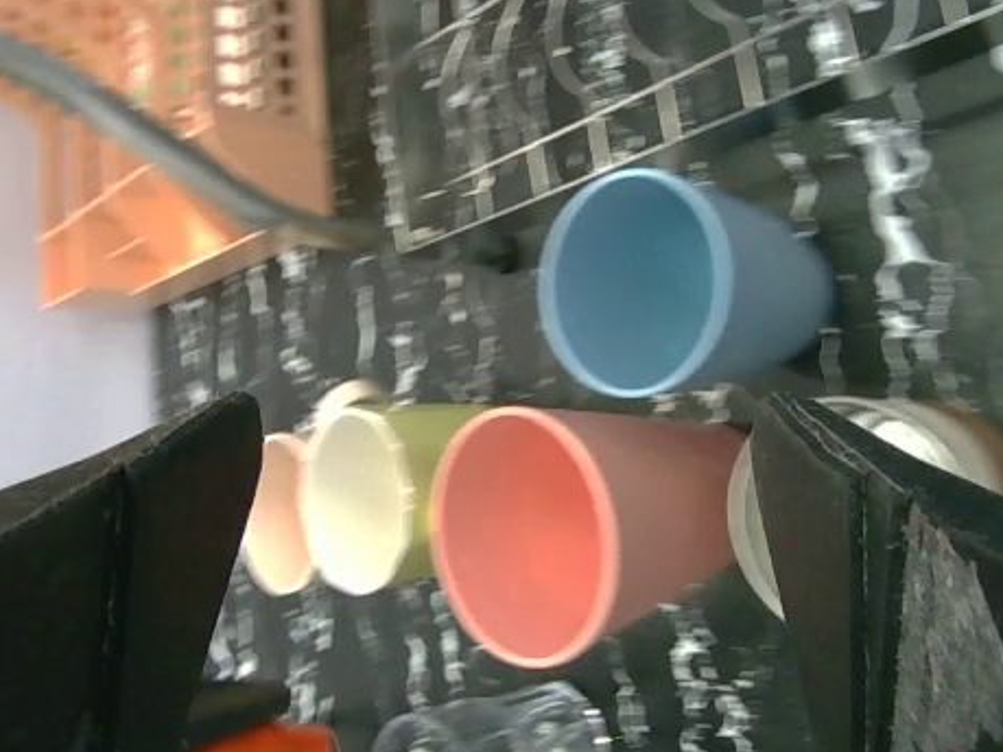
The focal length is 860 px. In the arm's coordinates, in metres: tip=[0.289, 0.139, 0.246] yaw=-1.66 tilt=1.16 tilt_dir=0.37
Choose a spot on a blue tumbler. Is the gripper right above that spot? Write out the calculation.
Blue tumbler: pixel (676, 287)
Spot straight below the gripper: (917, 393)
Offset right in the picture ≈ -0.094 m
Offset up in the picture ≈ 0.042 m
Picture right, in the arm's axes = (cos(yaw), sin(yaw)) = (cos(-1.66), sin(-1.66)) = (-0.089, -0.996)
Picture up, in the arm's axes = (-sin(yaw), cos(yaw)) = (0.996, -0.089)
Move = offset right × picture right + offset up × picture up = -0.094 × (-0.089, -0.996) + 0.042 × (0.996, -0.089) = (0.050, 0.090) m
New position = tip + move = (0.289, 0.139) + (0.050, 0.090) = (0.339, 0.229) m
Length of the move = √(0.050² + 0.090²) = 0.103 m
Lined up (within 0.02 m)? 0.103 ≥ 0.02, so no
